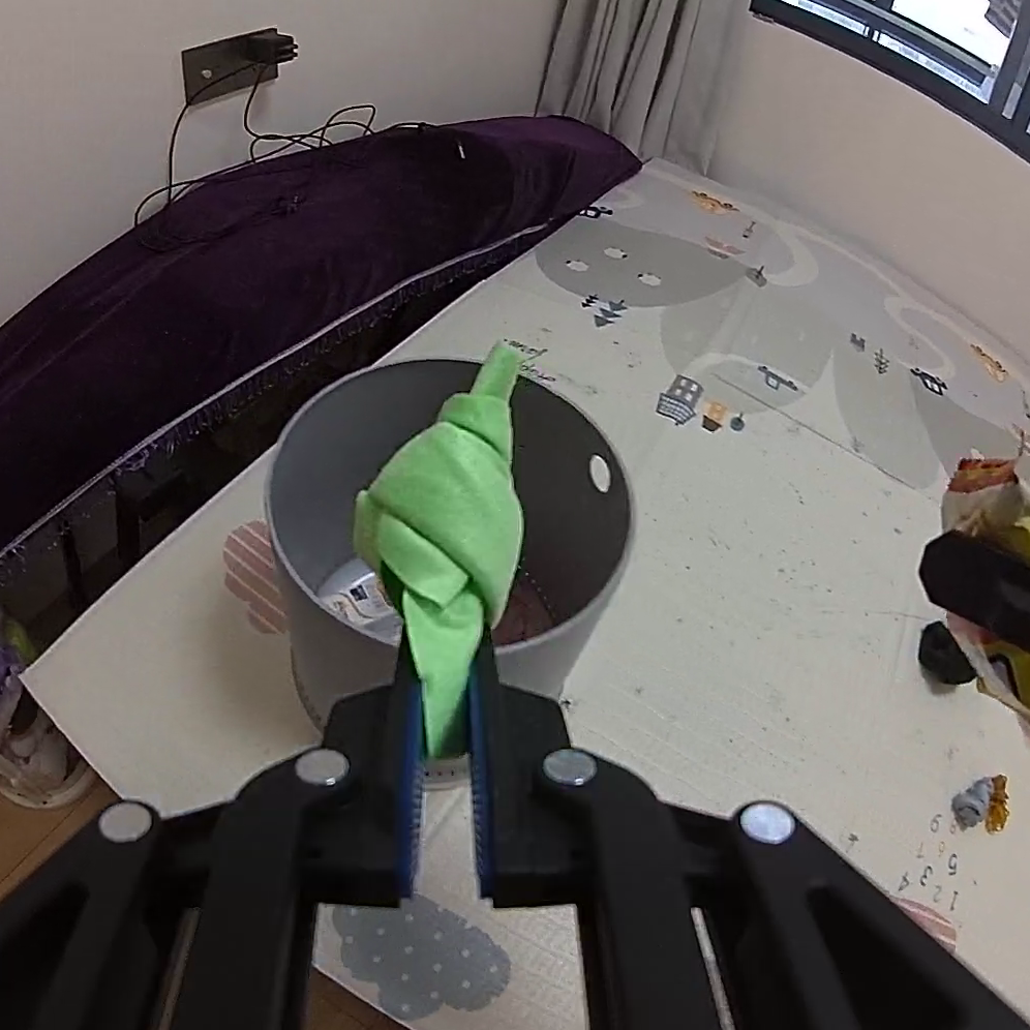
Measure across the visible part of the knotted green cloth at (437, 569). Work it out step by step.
Real size: about 6.0 cm
Edges: (437, 413), (439, 761)
Apparent size = sqrt((439 - 437)^2 + (761 - 413)^2) = 348 px
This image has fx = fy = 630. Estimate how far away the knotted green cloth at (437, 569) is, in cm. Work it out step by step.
Depth = focal length * real size / apparent size = 630 * 6.0 / 348 = 10.9 cm
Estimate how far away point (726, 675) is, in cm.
59.3
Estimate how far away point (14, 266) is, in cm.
63.9
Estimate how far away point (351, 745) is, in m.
0.085
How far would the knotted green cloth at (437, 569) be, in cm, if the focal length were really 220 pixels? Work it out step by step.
Depth = focal length * real size / apparent size = 220 * 6.0 / 348 = 3.8 cm
